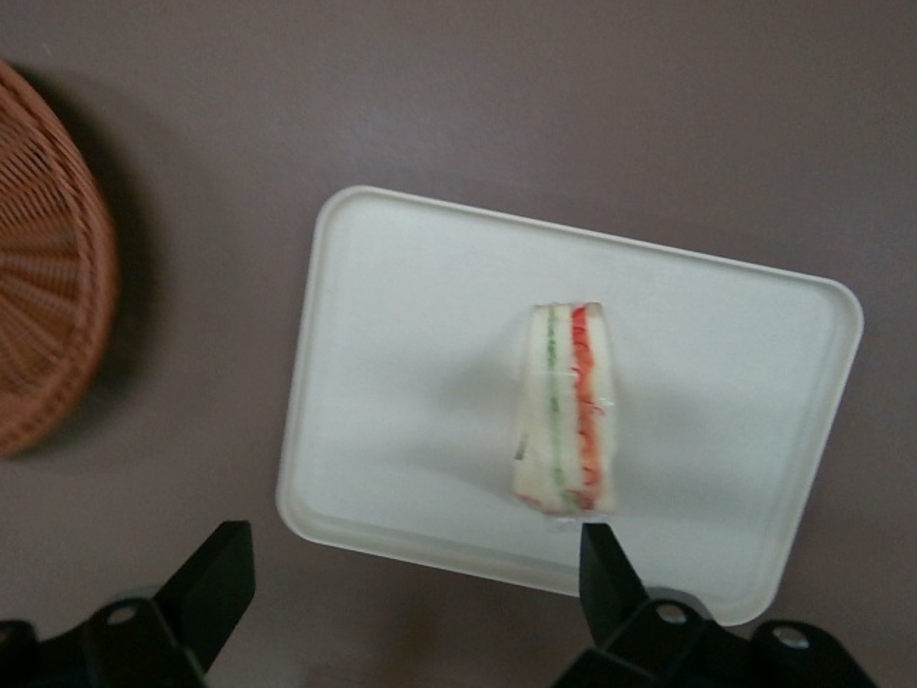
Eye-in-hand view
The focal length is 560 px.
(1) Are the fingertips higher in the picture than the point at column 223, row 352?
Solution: no
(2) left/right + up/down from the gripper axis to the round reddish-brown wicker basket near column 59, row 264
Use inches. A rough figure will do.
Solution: left 11 / up 3
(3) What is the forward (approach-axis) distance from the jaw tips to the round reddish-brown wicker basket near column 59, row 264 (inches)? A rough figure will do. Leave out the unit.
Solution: 10
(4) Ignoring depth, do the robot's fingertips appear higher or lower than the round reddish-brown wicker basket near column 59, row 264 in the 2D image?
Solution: lower
